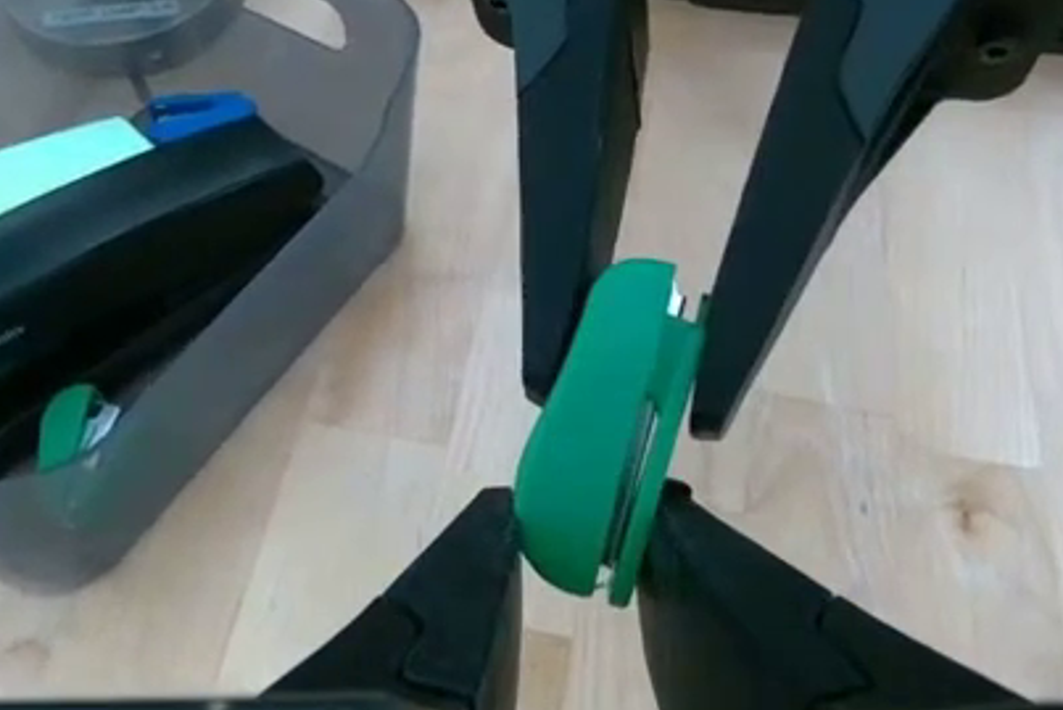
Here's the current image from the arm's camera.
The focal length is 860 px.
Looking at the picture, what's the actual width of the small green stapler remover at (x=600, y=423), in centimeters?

1.5 cm

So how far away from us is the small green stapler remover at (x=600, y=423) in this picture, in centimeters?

9.3 cm

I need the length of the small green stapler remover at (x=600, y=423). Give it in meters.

0.037 m

